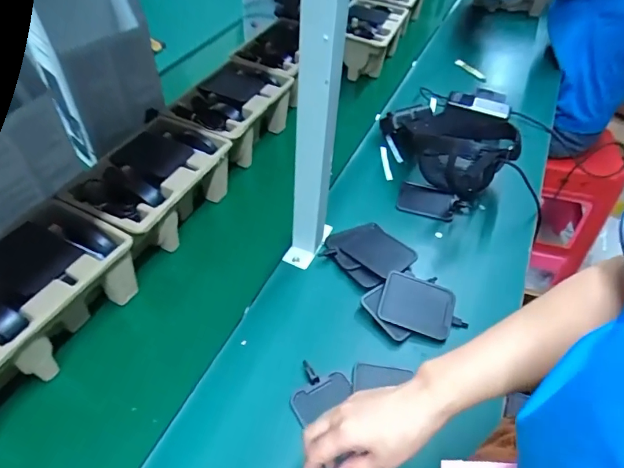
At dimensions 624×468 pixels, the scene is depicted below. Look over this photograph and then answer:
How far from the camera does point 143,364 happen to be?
608 mm

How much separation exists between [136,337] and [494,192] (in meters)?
0.657

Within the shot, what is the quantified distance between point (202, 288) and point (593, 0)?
118.1 centimetres

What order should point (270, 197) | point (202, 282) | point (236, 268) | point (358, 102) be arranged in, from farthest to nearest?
point (358, 102)
point (270, 197)
point (236, 268)
point (202, 282)

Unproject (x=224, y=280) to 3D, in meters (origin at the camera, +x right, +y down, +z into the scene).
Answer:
(-0.148, 0.078, 0.749)

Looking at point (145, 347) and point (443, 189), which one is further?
point (443, 189)

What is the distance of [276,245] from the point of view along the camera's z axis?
2.820 ft

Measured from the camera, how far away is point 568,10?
112.0 centimetres

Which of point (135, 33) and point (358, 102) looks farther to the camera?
point (358, 102)

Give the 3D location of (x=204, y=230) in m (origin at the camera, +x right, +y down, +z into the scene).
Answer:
(-0.184, -0.006, 0.762)

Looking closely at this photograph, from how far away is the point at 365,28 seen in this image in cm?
102.0

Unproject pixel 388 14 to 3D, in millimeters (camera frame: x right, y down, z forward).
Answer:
(181, -519, 1050)

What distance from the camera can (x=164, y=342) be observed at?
633 mm

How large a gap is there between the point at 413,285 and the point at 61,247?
18.47 inches

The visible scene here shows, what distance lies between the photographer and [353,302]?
0.630 metres

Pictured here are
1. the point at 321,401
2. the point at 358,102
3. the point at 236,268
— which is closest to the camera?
the point at 321,401

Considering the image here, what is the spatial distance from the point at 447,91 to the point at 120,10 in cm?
68.0

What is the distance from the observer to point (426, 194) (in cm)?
80.6

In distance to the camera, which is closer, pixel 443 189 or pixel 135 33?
pixel 135 33

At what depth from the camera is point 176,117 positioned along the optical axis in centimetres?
73.0

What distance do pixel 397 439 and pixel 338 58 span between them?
36.1 cm

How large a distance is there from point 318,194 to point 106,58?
1.242 feet

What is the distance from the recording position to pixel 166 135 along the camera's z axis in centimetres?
70.2
